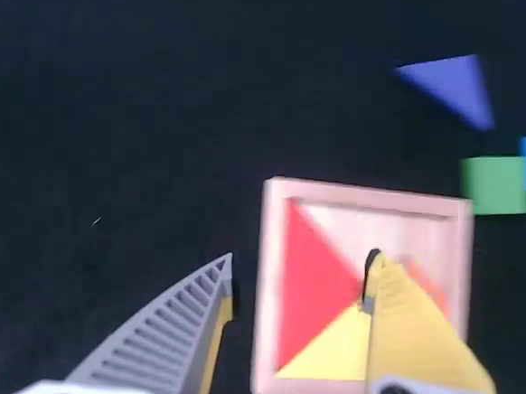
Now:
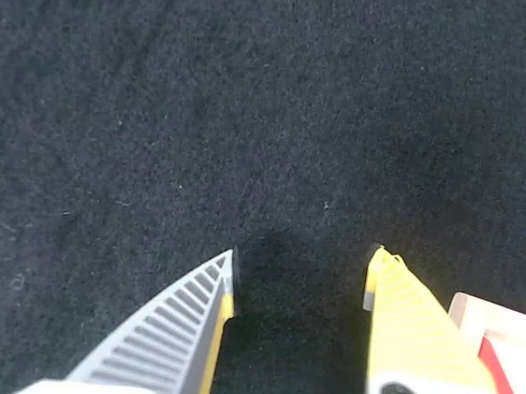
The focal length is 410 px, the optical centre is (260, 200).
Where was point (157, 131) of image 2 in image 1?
[25, 162]
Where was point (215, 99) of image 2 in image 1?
[55, 130]
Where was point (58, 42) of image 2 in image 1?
out of view
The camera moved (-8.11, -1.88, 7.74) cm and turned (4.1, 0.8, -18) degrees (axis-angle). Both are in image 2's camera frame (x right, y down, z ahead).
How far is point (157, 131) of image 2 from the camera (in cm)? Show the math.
Same point in image 1: (25, 162)
Lens distortion: small
Corrected for the turn = (25, 162) rotated by (-4.1, -0.8, 18) degrees = (39, 119)
Shift in x = 39 - 157 = -118 px
Pixels from centre = 39 - 260 = -221 px
Depth = (focal length * move right - pixels from centre * move ahead) / shift = (410 * (-8.11) - (-221) * 7.74) / (-118) = (-3325.1 - (-1710.54)) / (-118) = -1614.56 / (-118) = 13.7 cm
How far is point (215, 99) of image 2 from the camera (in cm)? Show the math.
Same point in image 1: (55, 130)
Lens distortion: small
Corrected for the turn = (55, 130) rotated by (-4.1, -0.8, 18) degrees = (78, 99)
Shift in x = 78 - 215 = -137 px
Pixels from centre = 78 - 260 = -182 px
Depth = (focal length * move right - pixels from centre * move ahead) / shift = (410 * (-8.11) - (-182) * 7.74) / (-137) = (-3325.1 - (-1408.68)) / (-137) = -1916.42 / (-137) = 14.0 cm
